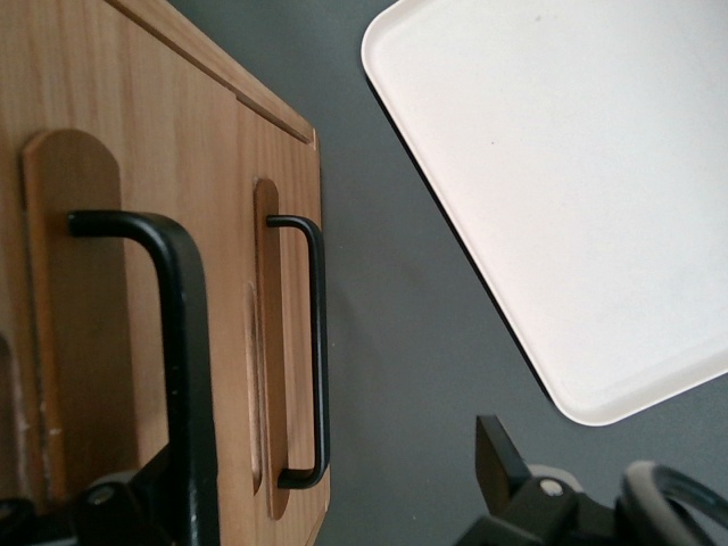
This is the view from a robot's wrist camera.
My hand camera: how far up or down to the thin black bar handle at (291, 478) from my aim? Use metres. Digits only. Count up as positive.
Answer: -0.088
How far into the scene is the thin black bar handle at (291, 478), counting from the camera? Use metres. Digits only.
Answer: 0.270
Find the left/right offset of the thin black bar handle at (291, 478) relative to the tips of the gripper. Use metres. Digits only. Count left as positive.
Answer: +0.039
